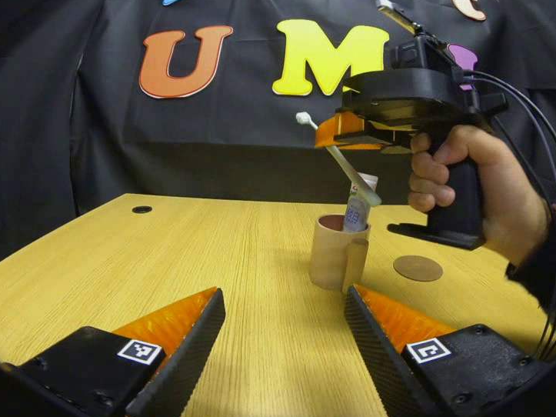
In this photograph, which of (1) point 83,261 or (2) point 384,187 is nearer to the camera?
(1) point 83,261

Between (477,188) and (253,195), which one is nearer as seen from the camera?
(477,188)

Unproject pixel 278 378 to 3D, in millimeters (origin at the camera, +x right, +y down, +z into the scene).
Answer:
(-1, 163, 160)

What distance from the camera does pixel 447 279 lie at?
0.988 feet

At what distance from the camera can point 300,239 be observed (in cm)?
45.7

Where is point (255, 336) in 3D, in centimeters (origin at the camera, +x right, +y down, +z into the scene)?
(-2.3, 14.4, 21.3)

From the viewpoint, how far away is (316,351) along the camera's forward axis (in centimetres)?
19.5

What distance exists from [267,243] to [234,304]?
0.592ft

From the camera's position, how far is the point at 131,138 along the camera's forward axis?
0.62m

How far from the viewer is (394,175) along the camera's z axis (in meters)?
0.69

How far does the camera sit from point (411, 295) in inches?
10.85

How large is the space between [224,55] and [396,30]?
1.837ft

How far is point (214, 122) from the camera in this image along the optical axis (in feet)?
2.05

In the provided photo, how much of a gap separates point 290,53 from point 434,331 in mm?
737

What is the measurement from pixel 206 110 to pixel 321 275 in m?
0.57

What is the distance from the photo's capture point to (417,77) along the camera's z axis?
10.7 cm

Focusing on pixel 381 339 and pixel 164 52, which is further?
pixel 164 52

